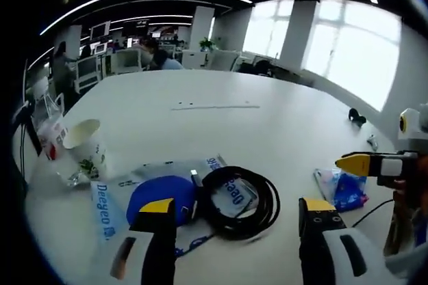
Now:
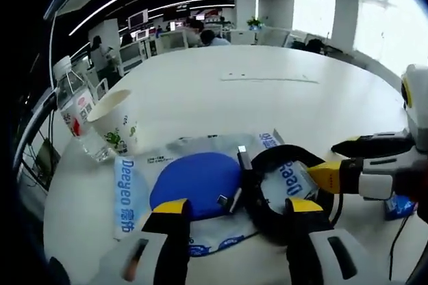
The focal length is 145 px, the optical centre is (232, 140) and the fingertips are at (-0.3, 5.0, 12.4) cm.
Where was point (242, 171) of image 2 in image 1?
[195, 188]
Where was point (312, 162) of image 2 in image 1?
[251, 177]
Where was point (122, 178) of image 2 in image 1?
[100, 200]
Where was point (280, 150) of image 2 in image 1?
[223, 170]
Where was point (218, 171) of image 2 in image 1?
[177, 189]
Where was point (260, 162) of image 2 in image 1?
[209, 181]
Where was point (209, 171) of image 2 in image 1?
[170, 190]
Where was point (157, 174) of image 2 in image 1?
[129, 195]
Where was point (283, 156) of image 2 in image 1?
[226, 175]
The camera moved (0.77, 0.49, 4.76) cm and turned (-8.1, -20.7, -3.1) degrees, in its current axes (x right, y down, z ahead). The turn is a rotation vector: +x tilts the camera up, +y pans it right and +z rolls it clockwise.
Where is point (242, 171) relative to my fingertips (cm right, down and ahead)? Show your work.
Same point in image 1: (195, 188)
Lens distortion: small
With the camera's turn undone = (195, 188) rotated by (8.1, 20.7, 3.1) degrees = (247, 164)
Disparity in y = 164 - 171 = -7 px, too small to triangulate
Depth ≈ 13.1 cm
Right of the camera = (x - centre x) × depth / focal length = (242 - 232) × 13.1 / 145 = 0.9 cm
Down from the camera = (y - centre y) × depth / focal length = (171 - 140) × 13.1 / 145 = 2.8 cm
From the fingertips = (right, down, depth) - fingertips = (0.9, 2.8, 13.1) - (-0.3, 5.0, 12.4) = (1.2, -2.2, 0.7) cm
Between the fingers? no
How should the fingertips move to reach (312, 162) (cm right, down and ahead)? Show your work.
Same point in image 1: (251, 177)
Lens distortion: too large to triangulate
Depth ≈ 14.5 cm
Right of the camera ≈ 9.0 cm
Down from the camera ≈ 2.5 cm
From the fingertips = (right, down, depth) - fingertips = (9.0, 2.5, 14.5) - (-0.3, 5.0, 12.4) = (9.3, -2.5, 2.1) cm
Between the fingers? no
